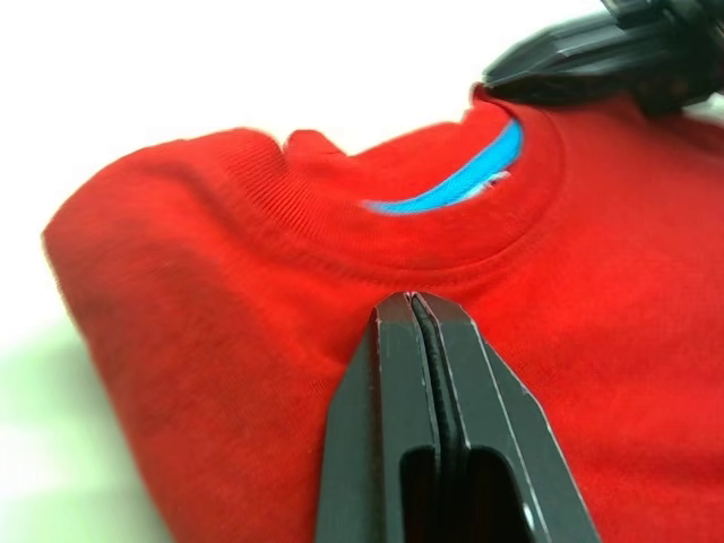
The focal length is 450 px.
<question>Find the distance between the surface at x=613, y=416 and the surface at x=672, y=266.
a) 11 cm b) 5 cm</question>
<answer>b</answer>
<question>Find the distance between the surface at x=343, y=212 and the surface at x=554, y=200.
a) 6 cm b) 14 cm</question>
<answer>a</answer>
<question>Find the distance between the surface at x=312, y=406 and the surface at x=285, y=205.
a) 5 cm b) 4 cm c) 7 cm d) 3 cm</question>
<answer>a</answer>
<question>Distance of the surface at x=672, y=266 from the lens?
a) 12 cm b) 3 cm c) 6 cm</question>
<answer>a</answer>
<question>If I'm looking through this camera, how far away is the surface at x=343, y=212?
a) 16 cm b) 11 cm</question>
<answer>b</answer>
